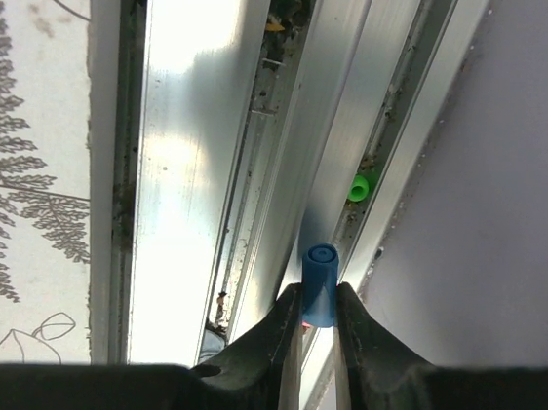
I'd like to know the width of the blue cap.
Answer:
0.011 m
How long is the blue cap in reality?
[a] 0.059 m
[b] 0.028 m
[c] 0.126 m
[d] 0.013 m
Answer:
b
Work out which of the metal rail and the blue cap is closer to the camera.
[a] the blue cap
[b] the metal rail
Answer:
b
Length of the straight line joining the metal rail at (195, 146) and the blue cap at (320, 282)?
[a] 0.124 m
[b] 0.060 m
[c] 0.257 m
[d] 0.532 m
Answer:
b
